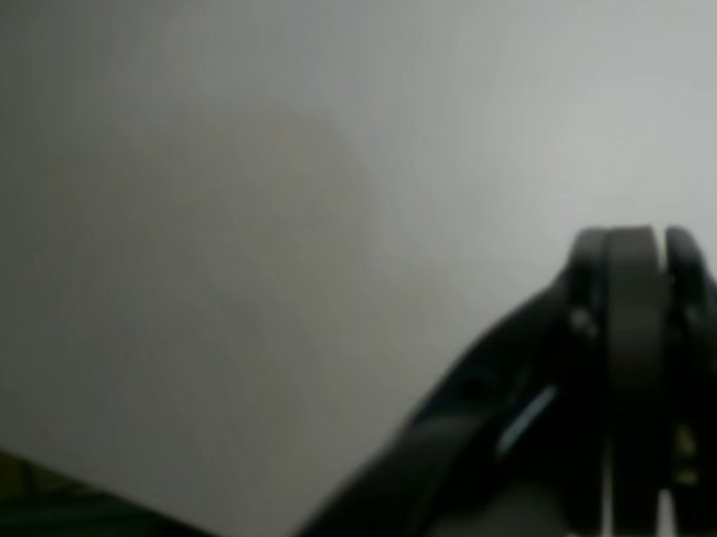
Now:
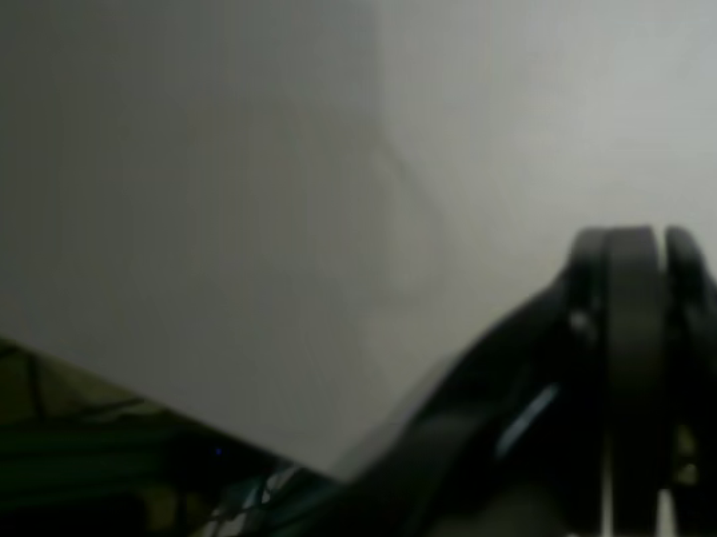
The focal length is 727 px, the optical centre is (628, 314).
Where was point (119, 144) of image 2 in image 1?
[105, 258]
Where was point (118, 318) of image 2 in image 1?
[102, 425]
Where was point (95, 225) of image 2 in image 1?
[81, 335]
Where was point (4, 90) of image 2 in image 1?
out of view
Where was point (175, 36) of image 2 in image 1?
[159, 154]
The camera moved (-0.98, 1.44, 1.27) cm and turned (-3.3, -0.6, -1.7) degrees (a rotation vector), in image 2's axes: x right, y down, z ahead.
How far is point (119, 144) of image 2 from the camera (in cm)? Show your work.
Same point in image 1: (105, 258)
Lens distortion: small
Without the rotation = (105, 258) rotated by (3.3, 0.6, 1.7) degrees = (116, 201)
Parallax in y = 201 - 144 = 57 px
Pixels from centre = 201 - 314 = -113 px
Depth = (focal length * move down - pixels from centre * move ahead) / parallax = (727 * 1.44 - (-113) * 1.27) / 57 = (1046.88 - (-143.51)) / 57 = 1190.39 / 57 = 20.9 cm
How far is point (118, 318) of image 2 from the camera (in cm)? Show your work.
Same point in image 1: (102, 425)
Lens distortion: small
Without the rotation = (102, 425) rotated by (3.3, 0.6, 1.7) degrees = (114, 367)
Parallax in y = 367 - 318 = 49 px
Pixels from centre = 367 - 314 = 53 px
Depth = (focal length * move down - pixels from centre * move ahead) / parallax = (727 * 1.44 - 53 * 1.27) / 49 = (1046.88 - 67.31) / 49 = 979.57 / 49 = 20.0 cm
